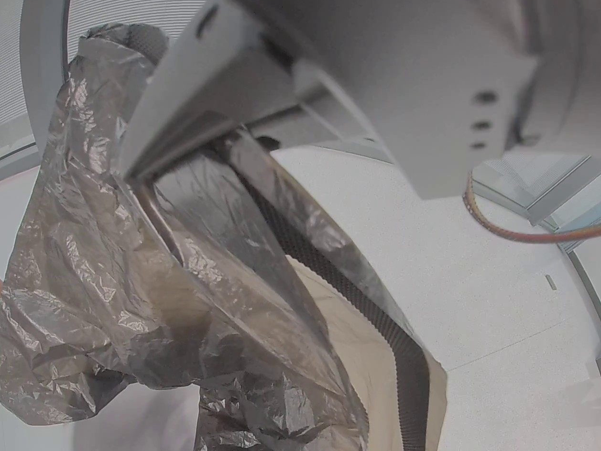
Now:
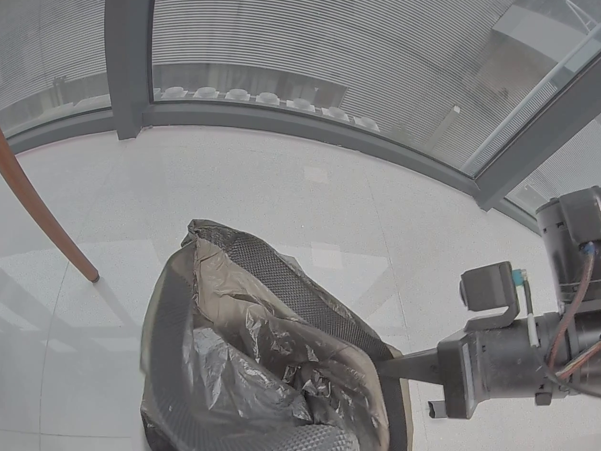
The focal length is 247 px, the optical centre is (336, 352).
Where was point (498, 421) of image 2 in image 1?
[477, 387]
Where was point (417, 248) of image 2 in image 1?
[362, 228]
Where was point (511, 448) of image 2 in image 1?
[496, 413]
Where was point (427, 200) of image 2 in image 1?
[367, 179]
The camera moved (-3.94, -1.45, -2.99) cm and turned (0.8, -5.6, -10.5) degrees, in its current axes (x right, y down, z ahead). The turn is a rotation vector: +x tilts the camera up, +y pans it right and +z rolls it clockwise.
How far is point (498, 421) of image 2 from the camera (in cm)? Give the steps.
In image 1: (477, 387)
Lens distortion: too large to triangulate
Estimated depth ≈ 62.1 cm
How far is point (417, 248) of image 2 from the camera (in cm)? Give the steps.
In image 1: (362, 228)
Lens distortion: too large to triangulate
Estimated depth ≈ 70.3 cm
